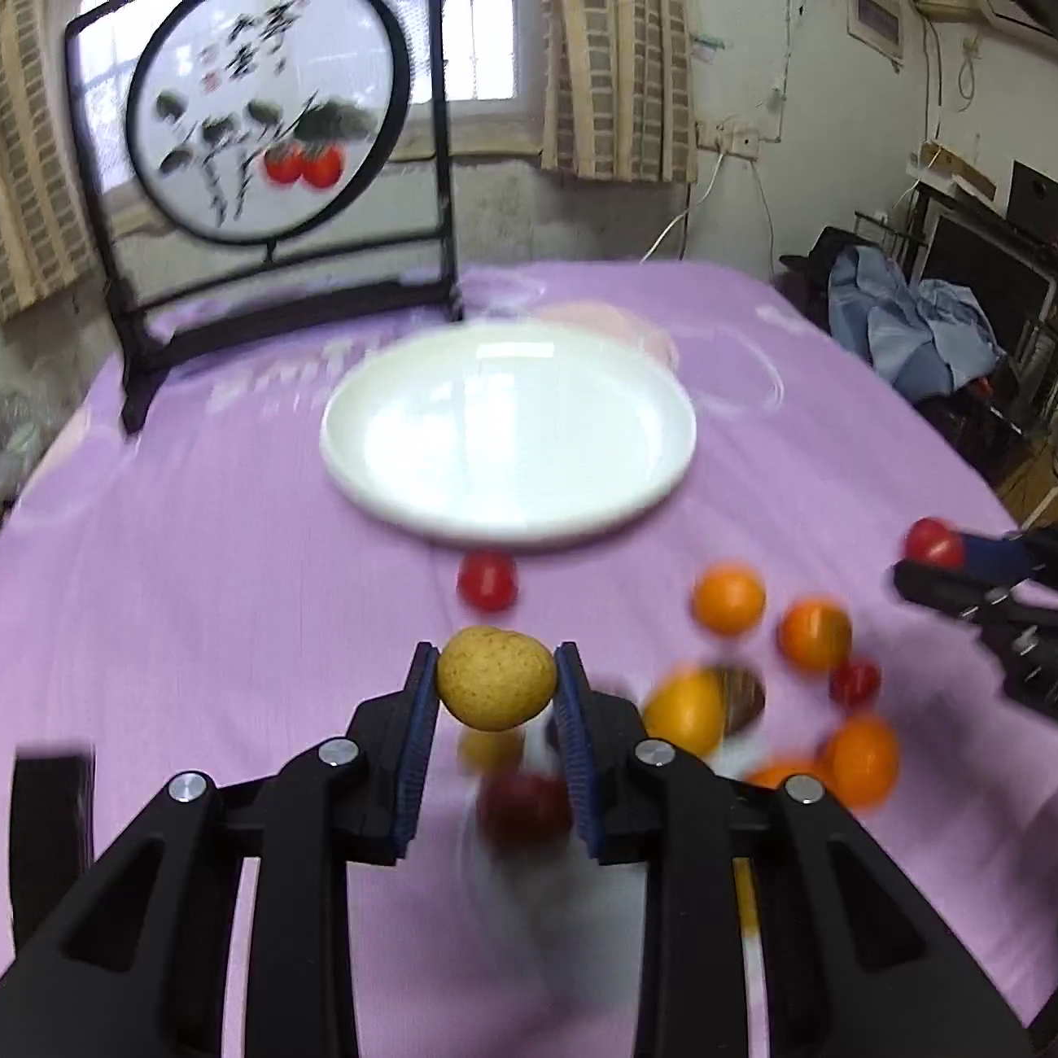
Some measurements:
In the photo, compared with the yellow-green fruit located at (494, 674), is the white plate located at (476, 431) down or up? Answer: up
Is the white plate located at (476, 431) located up or down from the orange located at (729, 596), as seen in the picture? Answer: up
hey, quick one: which side does the orange located at (729, 596) need to scoot toward to be centred horizontally in the picture? Answer: left
relative to the orange located at (729, 596), is the red cherry tomato located at (485, 582) left or right in the picture? Answer: left
The orange located at (729, 596) stays where it is. Does the white plate located at (476, 431) need to be moved left or right to reach it? Answer: right
From the camera's view, to reach the yellow-green fruit located at (494, 674), which way must the orange located at (729, 596) travel horizontally? Answer: left
To reach the orange located at (729, 596), which is stationary, would the white plate located at (476, 431) move closer to the camera or farther from the camera? Answer: closer
Looking at the gripper camera image, is the red cherry tomato located at (485, 582) narrower than 1.7 cm? Write 1 for yes and 0 for no. Answer: 0
